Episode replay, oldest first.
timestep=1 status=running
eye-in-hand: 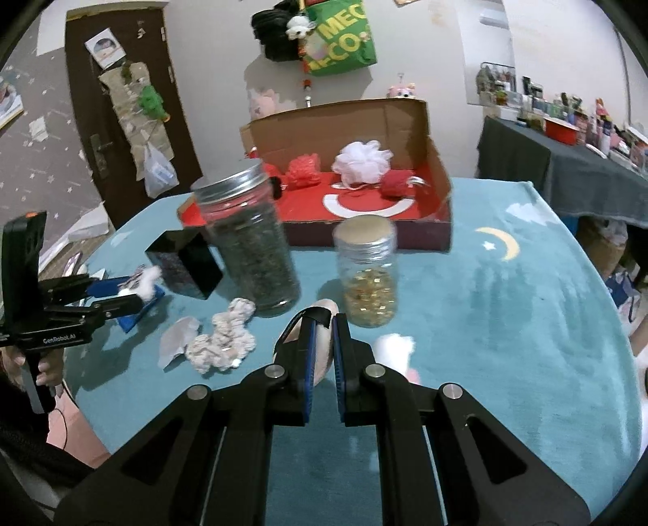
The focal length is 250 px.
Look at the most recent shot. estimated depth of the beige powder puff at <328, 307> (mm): 126
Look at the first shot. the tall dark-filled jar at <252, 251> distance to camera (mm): 177
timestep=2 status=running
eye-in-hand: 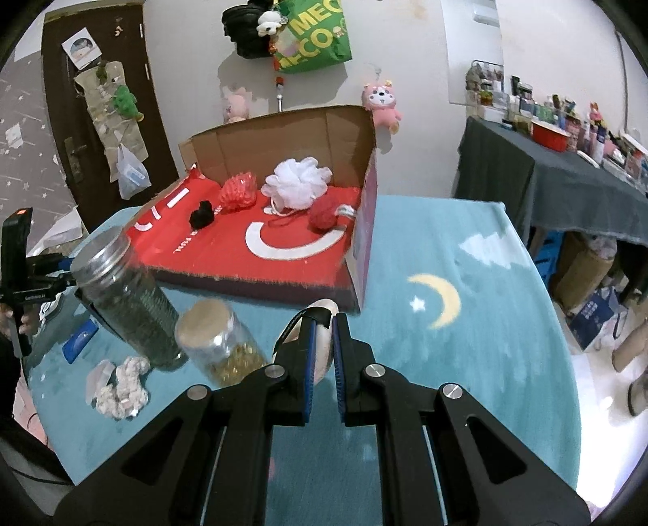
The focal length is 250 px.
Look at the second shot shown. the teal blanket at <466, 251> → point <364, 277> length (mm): 134
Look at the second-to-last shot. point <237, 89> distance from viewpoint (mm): 1188
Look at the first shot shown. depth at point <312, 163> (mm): 414
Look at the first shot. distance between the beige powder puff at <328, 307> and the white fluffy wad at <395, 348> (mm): 58
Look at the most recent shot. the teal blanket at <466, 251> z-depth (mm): 256
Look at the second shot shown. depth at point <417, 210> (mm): 340
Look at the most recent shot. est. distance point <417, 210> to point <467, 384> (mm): 256
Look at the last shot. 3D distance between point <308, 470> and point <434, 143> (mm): 1291
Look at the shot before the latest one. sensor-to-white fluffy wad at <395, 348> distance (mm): 147
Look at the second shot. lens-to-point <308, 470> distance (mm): 117
